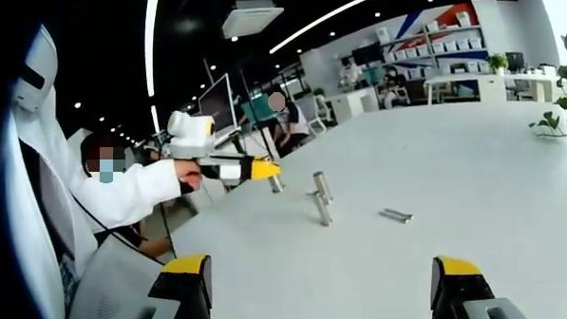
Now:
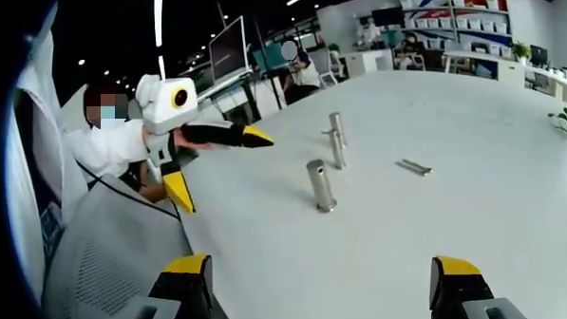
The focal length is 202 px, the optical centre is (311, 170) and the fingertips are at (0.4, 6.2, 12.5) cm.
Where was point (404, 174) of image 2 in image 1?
[387, 223]
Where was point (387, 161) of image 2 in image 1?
[371, 213]
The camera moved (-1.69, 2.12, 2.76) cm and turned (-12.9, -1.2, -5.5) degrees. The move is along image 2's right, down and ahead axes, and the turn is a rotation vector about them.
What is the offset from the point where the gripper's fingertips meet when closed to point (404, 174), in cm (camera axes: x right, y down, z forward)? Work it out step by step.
Match in image 1: (387, 223)
Lens distortion: too large to triangulate
Estimated depth: about 26.2 cm
Right of the camera: about 13.1 cm
Down from the camera: about 0.6 cm
From the fingertips = (right, down, depth) - fingertips = (13.1, 0.6, 26.2) - (0.4, 6.2, 12.5) = (12.7, -5.6, 13.7) cm
Is that point where the fingertips would close? no
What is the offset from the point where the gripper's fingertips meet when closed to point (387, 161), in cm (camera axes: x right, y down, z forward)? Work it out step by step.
Match in image 1: (371, 213)
Lens distortion: too large to triangulate
Estimated depth: about 29.8 cm
Right of the camera: about 11.9 cm
Down from the camera: about -1.3 cm
From the fingertips = (right, down, depth) - fingertips = (11.9, -1.3, 29.8) - (0.4, 6.2, 12.5) = (11.5, -7.5, 17.3) cm
Is that point where the fingertips would close? no
